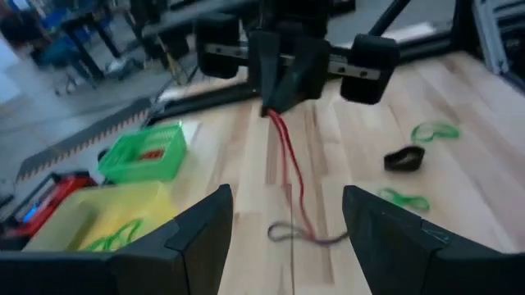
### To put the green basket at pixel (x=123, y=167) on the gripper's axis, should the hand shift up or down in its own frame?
Down

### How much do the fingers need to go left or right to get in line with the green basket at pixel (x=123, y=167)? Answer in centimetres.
Left 26.3 centimetres

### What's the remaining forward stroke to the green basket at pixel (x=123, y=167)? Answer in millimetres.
334 millimetres

